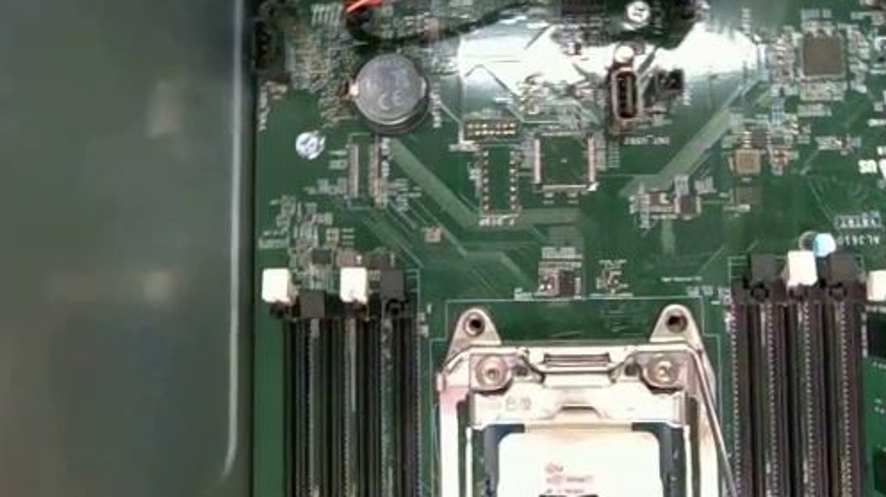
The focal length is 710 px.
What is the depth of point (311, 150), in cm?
20.1
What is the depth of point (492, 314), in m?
0.20
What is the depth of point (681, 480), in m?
0.19
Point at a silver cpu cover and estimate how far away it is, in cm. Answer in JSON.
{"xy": [542, 419], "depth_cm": 18.8}
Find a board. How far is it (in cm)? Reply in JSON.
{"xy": [562, 196], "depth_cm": 19.9}
